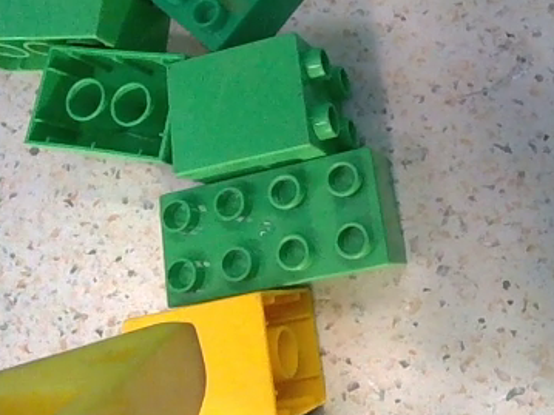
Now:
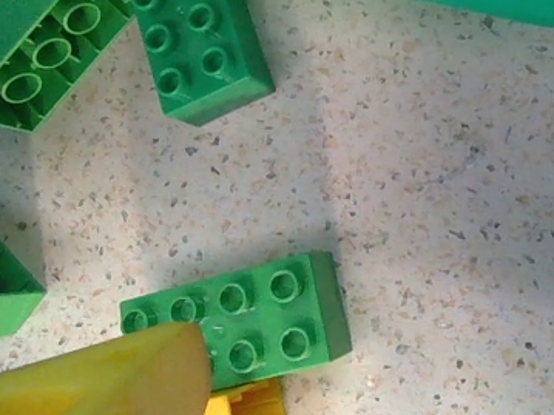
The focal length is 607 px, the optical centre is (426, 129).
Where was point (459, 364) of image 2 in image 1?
[505, 285]
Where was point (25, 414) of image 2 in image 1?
on the gripper
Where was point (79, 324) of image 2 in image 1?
[92, 252]
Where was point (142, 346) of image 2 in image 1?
on the gripper
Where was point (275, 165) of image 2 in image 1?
hidden
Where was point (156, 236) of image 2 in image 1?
hidden
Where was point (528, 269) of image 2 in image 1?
out of view
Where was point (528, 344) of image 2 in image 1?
out of view
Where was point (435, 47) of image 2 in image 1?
out of view
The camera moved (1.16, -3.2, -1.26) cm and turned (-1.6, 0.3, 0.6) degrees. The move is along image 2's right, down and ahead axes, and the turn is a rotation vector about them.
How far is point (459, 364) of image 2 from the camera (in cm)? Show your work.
Same point in image 1: (505, 285)
Lens distortion: small
Corrected for the turn = (505, 285) rotated by (1.6, -0.3, -0.6) degrees = (503, 266)
Disparity in y = 266 - 364 = -98 px
Pixels from centre = 266 - 129 = 137 px
Depth = (focal length × move down - pixels from centre × move ahead) / disparity = (607 × (-3.2) - 137 × (-1.26)) / (-98) = (-1942.4 - (-172.62)) / (-98) = -1769.78 / (-98) = 18.1 cm
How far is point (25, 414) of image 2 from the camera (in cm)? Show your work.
Same point in image 1: it moves with the camera, so can't triangulate
Depth ≈ 7.1 cm
